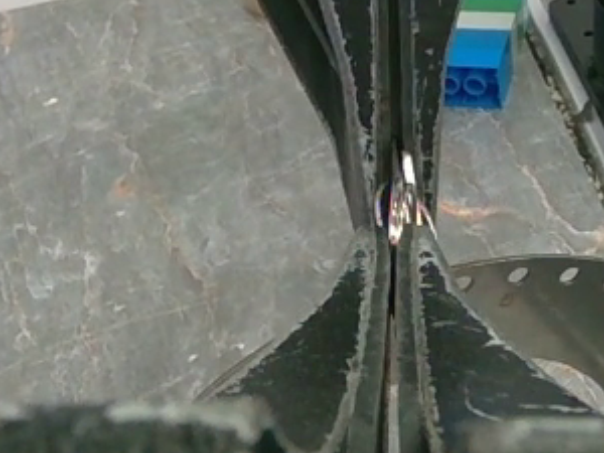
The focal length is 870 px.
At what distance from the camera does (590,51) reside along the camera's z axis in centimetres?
51.0

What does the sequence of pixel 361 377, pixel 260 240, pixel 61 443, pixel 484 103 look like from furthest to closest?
pixel 484 103 → pixel 260 240 → pixel 361 377 → pixel 61 443

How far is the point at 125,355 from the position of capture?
0.448 metres

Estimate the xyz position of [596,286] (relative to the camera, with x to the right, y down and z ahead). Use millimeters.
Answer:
(139, 29, 403)

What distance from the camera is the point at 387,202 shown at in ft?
0.565

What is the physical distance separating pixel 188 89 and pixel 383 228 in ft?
1.453

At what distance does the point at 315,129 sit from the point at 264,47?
0.108m

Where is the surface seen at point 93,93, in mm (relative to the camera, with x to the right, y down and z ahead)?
(-142, -93, 618)

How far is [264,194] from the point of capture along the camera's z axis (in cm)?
50.7

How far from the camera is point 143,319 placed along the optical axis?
462 millimetres

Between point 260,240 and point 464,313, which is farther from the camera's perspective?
point 260,240

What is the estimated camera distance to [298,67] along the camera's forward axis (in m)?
0.200

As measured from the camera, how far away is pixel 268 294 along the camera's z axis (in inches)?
17.87

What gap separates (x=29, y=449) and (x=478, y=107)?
0.502 m

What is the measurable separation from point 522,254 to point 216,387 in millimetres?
157

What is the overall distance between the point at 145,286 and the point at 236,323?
0.198ft

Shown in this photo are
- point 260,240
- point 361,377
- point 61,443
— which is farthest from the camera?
point 260,240

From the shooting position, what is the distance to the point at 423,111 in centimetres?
16.6

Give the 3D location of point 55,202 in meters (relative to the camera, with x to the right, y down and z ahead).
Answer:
(-0.145, -0.016, 0.543)

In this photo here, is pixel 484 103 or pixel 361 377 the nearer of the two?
pixel 361 377

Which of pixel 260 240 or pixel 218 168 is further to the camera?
pixel 218 168

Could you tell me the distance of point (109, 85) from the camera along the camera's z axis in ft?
2.041

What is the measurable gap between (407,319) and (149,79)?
533 millimetres
